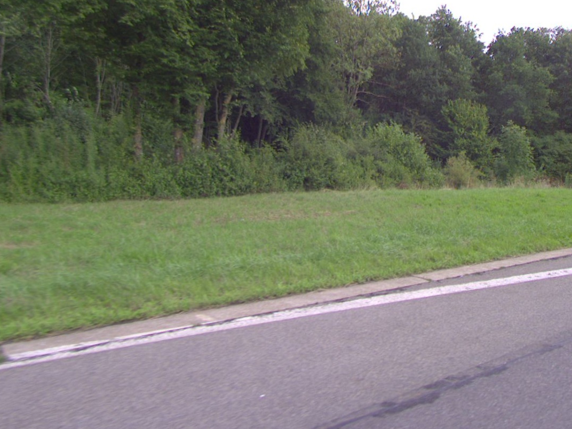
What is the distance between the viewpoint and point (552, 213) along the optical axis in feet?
47.8

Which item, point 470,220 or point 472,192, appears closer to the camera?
point 470,220

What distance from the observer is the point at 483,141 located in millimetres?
46788

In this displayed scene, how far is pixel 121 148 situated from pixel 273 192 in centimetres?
552

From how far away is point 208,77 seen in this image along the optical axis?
1816 cm

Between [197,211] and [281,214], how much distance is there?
1.98 meters

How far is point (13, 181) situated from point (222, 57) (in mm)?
6659

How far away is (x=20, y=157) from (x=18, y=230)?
580 centimetres

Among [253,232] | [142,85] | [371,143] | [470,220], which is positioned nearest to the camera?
[253,232]

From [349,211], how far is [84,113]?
2384 cm

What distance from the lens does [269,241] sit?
30.4 feet

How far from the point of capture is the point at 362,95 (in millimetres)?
56838

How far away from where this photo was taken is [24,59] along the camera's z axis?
3282 centimetres

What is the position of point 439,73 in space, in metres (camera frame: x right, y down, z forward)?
(16.85, -14.85, 55.90)

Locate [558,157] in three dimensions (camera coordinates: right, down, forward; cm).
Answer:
(2716, -539, 4988)

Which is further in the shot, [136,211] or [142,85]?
[142,85]

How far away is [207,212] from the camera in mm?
12461

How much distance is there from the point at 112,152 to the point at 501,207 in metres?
11.8

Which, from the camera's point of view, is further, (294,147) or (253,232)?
(294,147)

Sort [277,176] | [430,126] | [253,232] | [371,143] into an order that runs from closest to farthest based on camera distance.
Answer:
[253,232]
[277,176]
[371,143]
[430,126]

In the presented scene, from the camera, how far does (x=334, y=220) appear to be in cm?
1190

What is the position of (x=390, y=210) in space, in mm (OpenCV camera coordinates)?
(2757, -91, 13682)

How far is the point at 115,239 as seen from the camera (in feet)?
28.6
